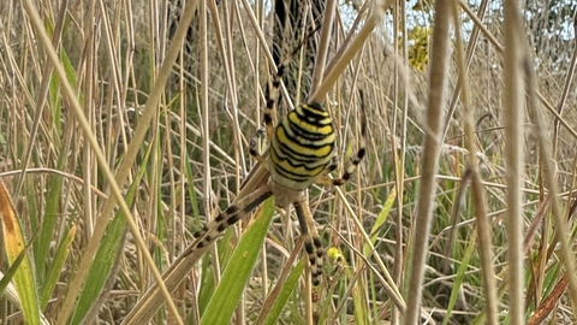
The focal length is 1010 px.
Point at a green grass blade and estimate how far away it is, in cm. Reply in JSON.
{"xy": [57, 267], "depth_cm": 21.8}
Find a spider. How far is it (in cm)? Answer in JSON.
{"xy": [292, 170], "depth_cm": 18.6}
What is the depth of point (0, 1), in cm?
26.4
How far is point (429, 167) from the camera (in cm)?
12.1
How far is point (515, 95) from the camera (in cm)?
11.5
